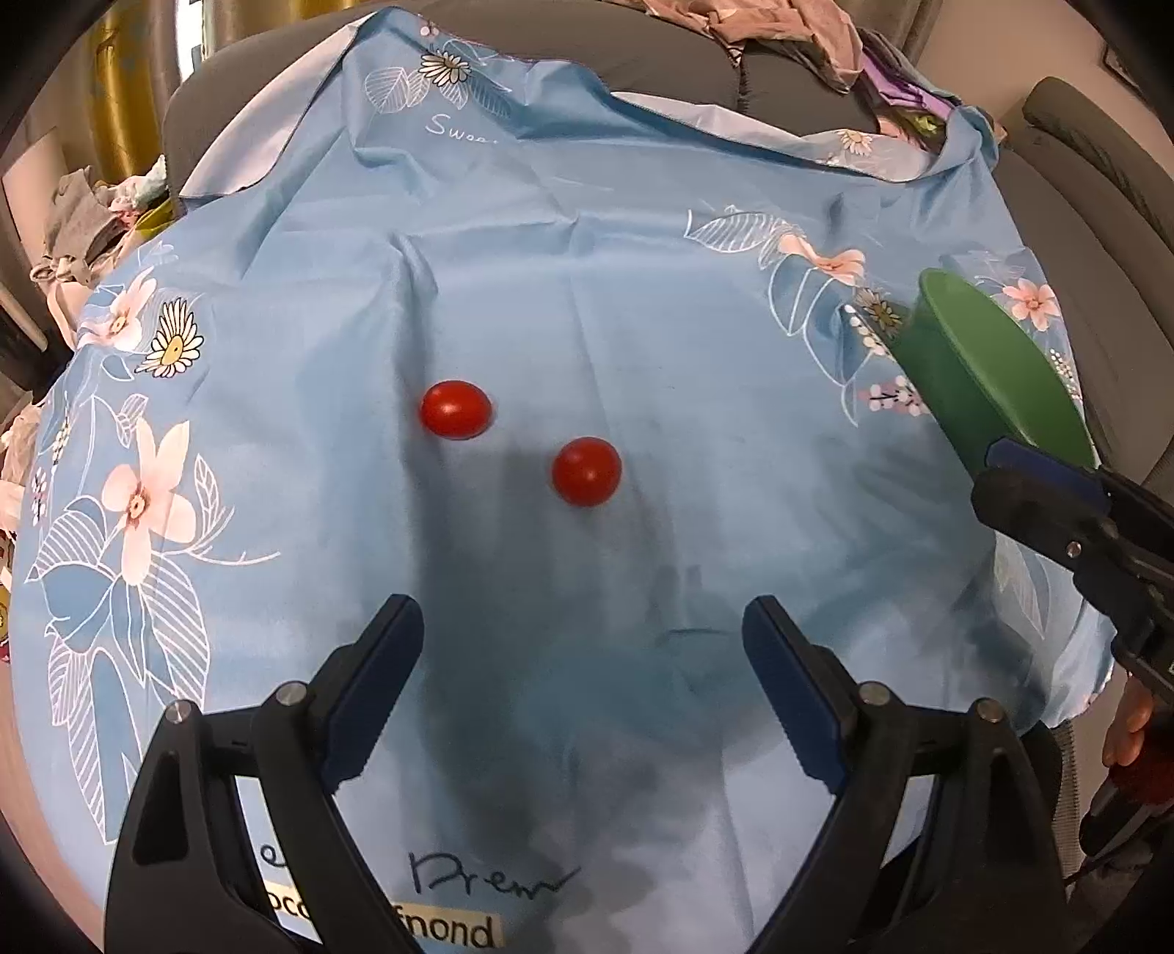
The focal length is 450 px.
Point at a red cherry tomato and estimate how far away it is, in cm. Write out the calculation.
Pixel: (588, 468)
Endpoints: (552, 471), (621, 471)
Apparent span = 621 - 552 = 69 px
Real span ≈ 2.7 cm
Distance from the camera = focal length × real span / apparent span = 450 × 2.7 / 69 = 17.6 cm
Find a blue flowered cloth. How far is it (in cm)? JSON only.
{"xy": [585, 773], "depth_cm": 12.3}
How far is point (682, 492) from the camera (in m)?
0.196
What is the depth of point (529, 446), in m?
0.197
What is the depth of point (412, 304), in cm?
20.7
